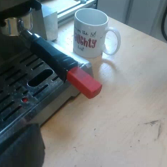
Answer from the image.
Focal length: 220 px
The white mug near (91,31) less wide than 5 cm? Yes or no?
No.
